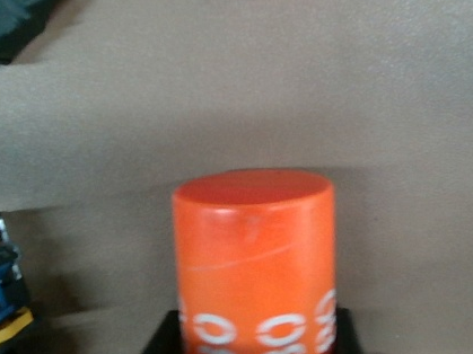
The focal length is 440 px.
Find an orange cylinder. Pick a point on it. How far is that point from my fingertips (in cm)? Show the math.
Where the fingertips would meet: pixel (259, 332), depth ≈ 16.4 cm
Orange cylinder: pixel (253, 242), depth ≈ 10.9 cm
Forward = object depth - fingertip depth = 10.9 - 16.4 = -5.5 cm
Right of the fingertips ≈ 0.2 cm
Down from the fingertips ≈ -4.3 cm
Straight-line distance = √(forward² + right² + down²) = √((-5.5)² + 0.2² + (-4.3)²) = 7.0 cm
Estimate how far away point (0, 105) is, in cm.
14.3
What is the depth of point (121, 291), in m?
0.16
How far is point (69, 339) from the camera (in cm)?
15.9
